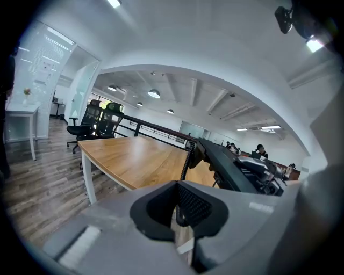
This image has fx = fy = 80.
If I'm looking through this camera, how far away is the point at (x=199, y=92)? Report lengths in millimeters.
4355
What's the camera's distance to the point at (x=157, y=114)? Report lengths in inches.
269.3
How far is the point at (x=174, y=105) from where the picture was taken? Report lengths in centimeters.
650.2
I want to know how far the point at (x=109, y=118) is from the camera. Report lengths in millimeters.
1276
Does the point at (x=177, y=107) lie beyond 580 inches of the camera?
no
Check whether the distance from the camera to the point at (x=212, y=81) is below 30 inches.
no
